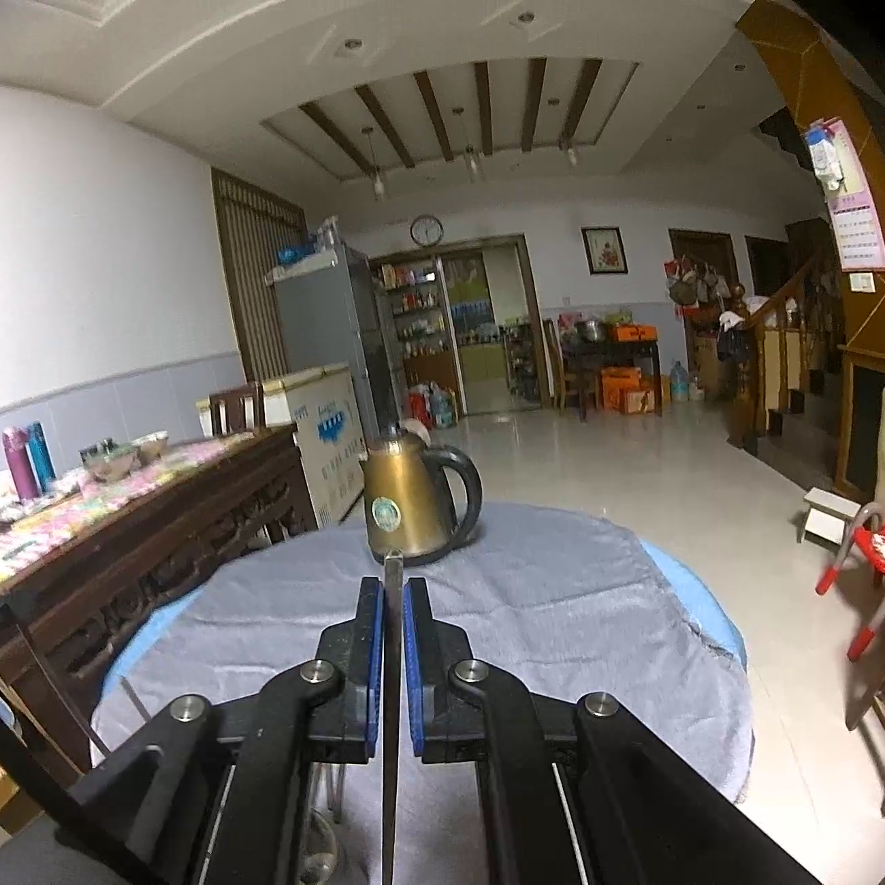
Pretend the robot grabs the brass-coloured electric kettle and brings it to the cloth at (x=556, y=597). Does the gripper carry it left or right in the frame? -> right
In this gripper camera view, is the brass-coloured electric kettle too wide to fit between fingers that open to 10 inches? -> nope
